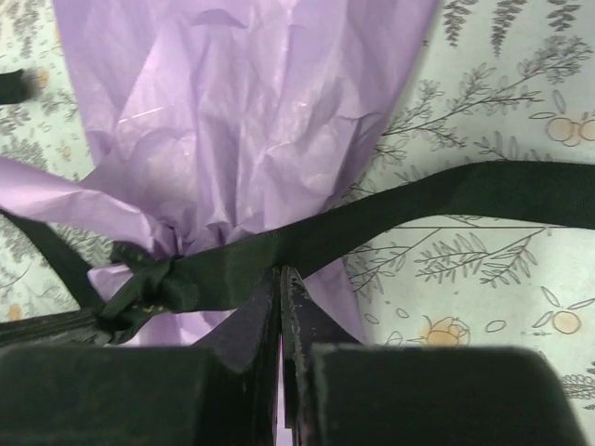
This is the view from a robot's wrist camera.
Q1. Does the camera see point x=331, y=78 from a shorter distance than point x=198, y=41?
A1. yes

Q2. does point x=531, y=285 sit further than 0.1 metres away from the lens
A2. yes

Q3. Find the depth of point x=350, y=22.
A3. 0.140 metres

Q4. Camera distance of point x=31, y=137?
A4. 0.320 metres

